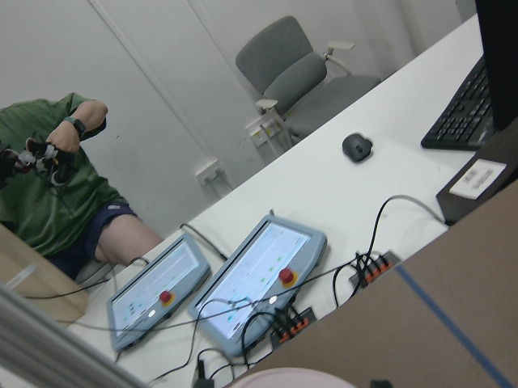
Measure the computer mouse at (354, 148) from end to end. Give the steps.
Physical size ≈ 6.1 cm
Endpoints: (348, 155), (365, 138)
Size in the image = √((365 - 348)² + (155 - 138)²) = 24 px
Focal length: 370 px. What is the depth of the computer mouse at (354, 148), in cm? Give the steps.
Distance = focal length × physical size / size in the image = 370 × 6.1 / 24 = 94.0 cm
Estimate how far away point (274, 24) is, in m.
2.074
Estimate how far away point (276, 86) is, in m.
2.140
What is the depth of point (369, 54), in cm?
244.9
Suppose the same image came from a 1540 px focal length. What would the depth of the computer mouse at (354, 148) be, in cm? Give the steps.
Distance = focal length × physical size / size in the image = 1540 × 6.1 / 24 = 391.4 cm
